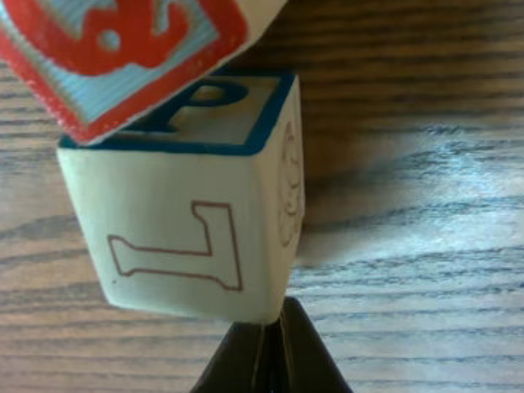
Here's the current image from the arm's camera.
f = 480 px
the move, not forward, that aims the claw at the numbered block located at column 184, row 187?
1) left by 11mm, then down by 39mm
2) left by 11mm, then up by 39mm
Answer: 2)
